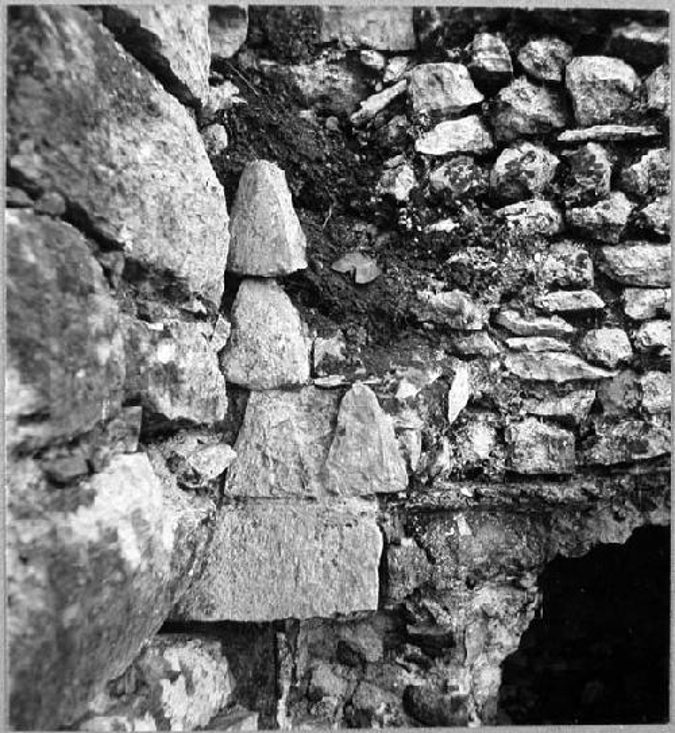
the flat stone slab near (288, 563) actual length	0.51 meters
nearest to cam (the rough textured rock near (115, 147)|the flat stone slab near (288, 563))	the rough textured rock
